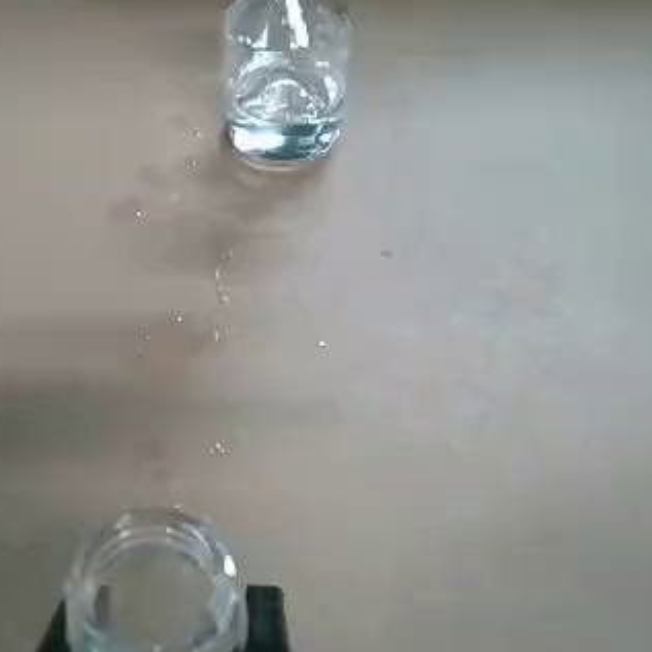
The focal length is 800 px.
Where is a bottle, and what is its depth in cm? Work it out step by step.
Location: (282, 46)
Opposite edges: (223, 29), (348, 29)
Size in pixels = 348 - 223 = 125 px
True size: about 5.5 cm
Distance from the camera = focal length * true size / size in pixels = 800 * 5.5 / 125 = 35.2 cm
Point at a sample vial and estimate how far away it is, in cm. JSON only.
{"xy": [157, 630], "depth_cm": 13.4}
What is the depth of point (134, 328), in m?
0.337
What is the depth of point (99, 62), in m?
0.440
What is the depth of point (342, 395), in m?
0.313
